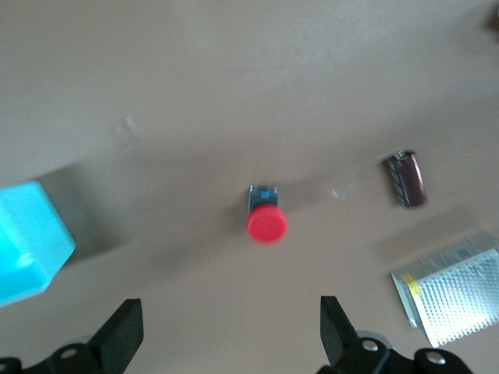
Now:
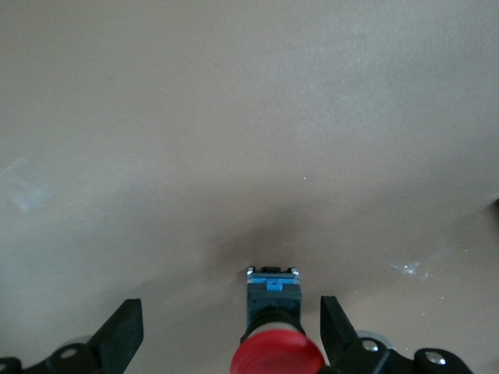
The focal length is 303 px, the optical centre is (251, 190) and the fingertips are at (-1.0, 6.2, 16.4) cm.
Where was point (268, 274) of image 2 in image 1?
[261, 188]
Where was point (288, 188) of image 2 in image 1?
[274, 143]
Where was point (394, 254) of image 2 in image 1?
[328, 183]
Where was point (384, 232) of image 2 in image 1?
[324, 171]
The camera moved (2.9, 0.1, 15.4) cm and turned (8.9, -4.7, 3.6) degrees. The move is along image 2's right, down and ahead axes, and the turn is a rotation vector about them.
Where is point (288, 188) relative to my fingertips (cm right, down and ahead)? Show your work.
In image 1: (274, 143)
Lens distortion: small
Corrected for the turn = (274, 143) rotated by (-8.9, 4.7, -3.6) degrees = (297, 188)
Disparity in x = 297 - 288 = 9 px, too small to triangulate
Estimated depth ≈ 18.5 cm
Right of the camera = (x - centre x) × depth / focal length = (288 - 251) × 18.5 / 303 = 2.3 cm
Down from the camera = (y - centre y) × depth / focal length = (188 - 190) × 18.5 / 303 = -0.1 cm
Offset = (right, down, depth) - fingertips = (2.3, -0.1, 18.5) - (-1.0, 6.2, 16.4) = (3.3, -6.3, 2.1) cm
Would the fingertips close on that exact spot? no
